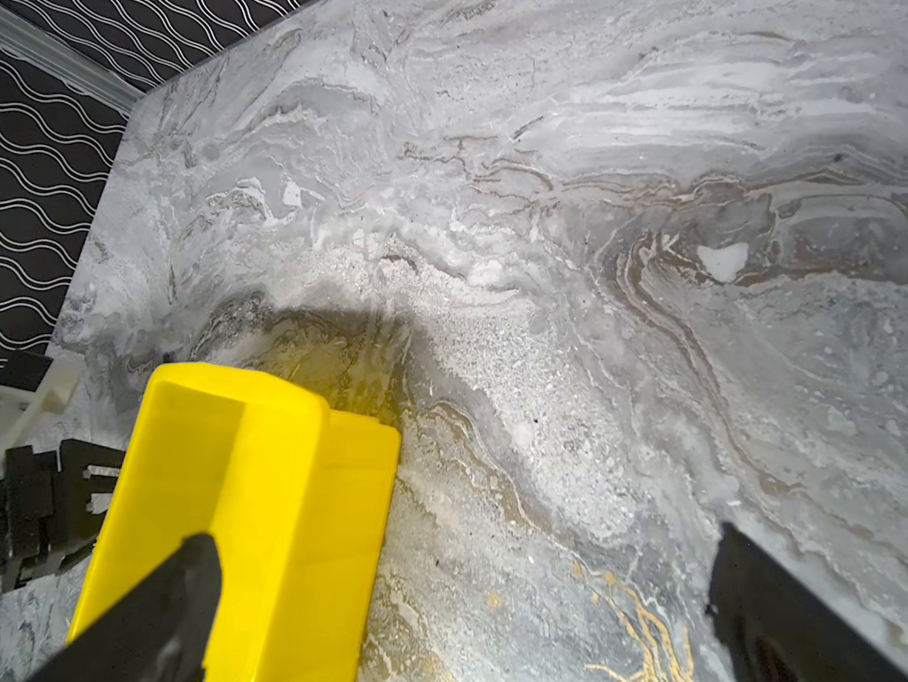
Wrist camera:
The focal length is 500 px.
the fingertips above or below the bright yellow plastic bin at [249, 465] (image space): below
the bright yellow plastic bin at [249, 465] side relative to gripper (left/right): left
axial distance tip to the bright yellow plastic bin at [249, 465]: 8.1 in
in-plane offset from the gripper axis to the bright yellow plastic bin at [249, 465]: left by 6.2 in and down by 7.4 in
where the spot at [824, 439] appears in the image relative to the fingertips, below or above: above
